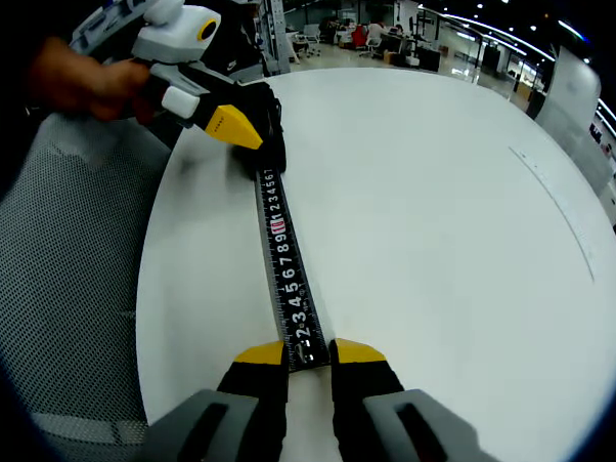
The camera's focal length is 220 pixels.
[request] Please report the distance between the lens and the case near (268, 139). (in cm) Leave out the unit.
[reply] 17.5
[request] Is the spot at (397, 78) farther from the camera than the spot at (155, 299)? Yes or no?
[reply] yes
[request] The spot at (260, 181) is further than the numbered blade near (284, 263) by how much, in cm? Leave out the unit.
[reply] 5.0
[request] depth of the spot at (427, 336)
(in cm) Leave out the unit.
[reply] 11.8
